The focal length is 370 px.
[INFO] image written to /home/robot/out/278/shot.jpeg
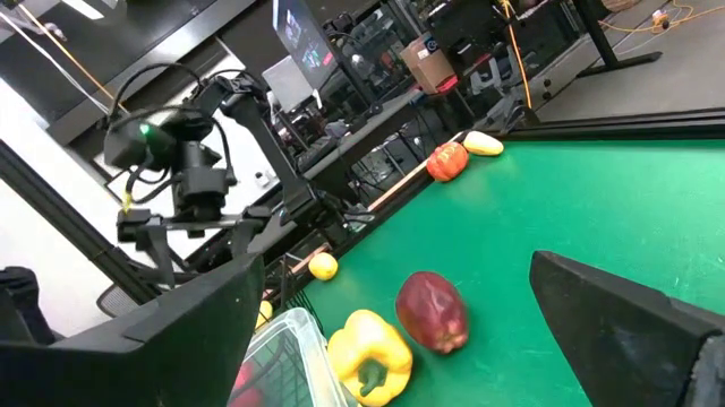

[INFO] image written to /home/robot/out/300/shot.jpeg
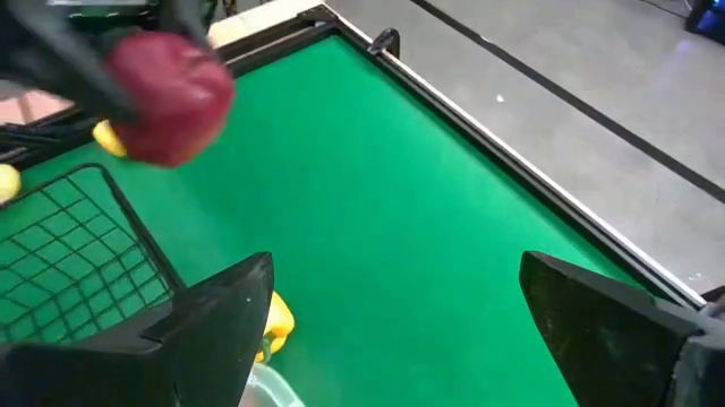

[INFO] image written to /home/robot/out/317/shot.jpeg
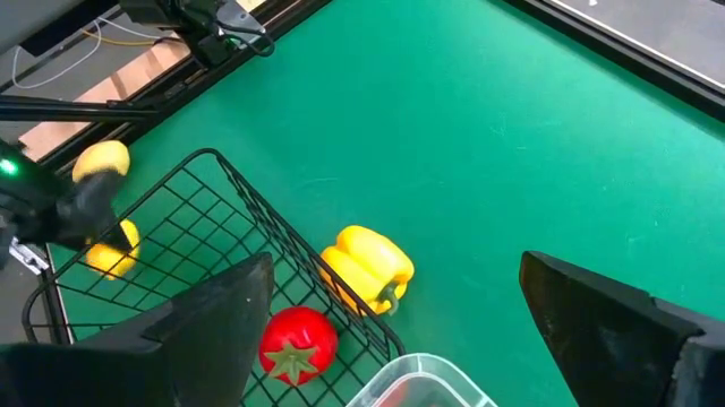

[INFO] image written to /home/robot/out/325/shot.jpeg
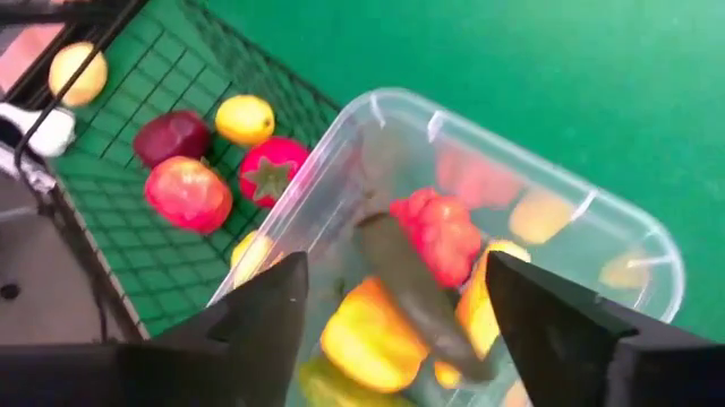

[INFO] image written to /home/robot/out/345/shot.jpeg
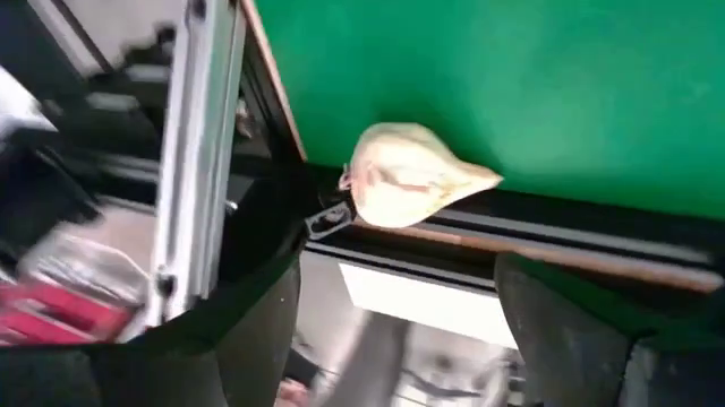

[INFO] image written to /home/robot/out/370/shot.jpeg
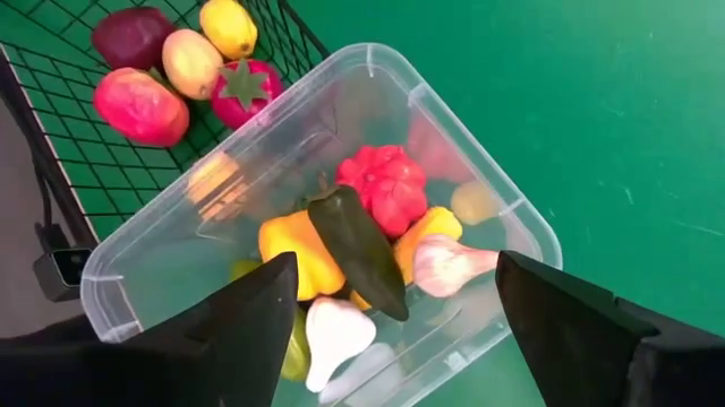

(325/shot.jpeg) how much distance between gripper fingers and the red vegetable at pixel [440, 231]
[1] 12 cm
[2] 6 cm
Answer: 1
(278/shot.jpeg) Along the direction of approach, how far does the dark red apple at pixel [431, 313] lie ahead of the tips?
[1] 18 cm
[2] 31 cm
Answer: 1
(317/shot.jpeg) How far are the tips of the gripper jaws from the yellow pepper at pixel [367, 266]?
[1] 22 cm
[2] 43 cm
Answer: 1
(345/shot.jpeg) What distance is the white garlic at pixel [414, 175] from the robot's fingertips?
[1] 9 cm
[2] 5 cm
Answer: 2
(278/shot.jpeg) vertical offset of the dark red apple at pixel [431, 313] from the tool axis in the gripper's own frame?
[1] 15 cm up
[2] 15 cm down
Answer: 2
